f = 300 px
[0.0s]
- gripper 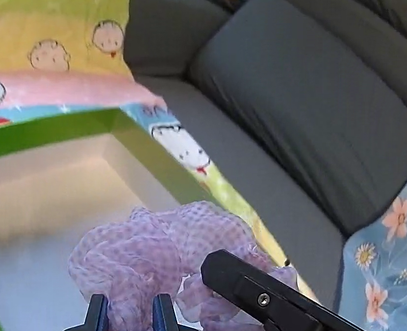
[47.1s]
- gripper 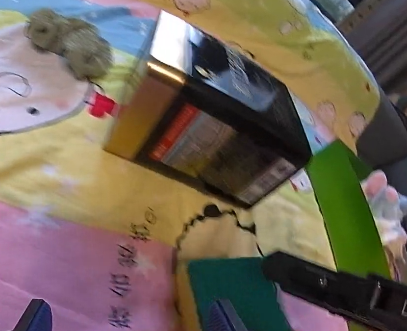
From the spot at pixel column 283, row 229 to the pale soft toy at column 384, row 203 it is 21.3 cm.
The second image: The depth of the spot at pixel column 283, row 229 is 32.3 cm.
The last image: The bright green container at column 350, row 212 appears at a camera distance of 37.1 cm.
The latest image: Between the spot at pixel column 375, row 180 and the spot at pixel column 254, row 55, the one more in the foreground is the spot at pixel column 375, row 180.
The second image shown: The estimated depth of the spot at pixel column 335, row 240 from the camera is 37.6 cm.
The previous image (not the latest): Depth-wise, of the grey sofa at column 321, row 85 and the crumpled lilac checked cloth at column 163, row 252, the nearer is the crumpled lilac checked cloth.
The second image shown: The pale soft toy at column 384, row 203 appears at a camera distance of 40.8 cm.
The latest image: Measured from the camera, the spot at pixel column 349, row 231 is 36.2 cm away.
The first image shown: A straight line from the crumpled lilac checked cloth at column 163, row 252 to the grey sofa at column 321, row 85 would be 61.6 cm long.
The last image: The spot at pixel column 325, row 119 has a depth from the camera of 75.3 cm.
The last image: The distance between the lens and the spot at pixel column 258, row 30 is 61.6 cm.
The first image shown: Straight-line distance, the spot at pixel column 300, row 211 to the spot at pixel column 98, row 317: 50.2 cm.
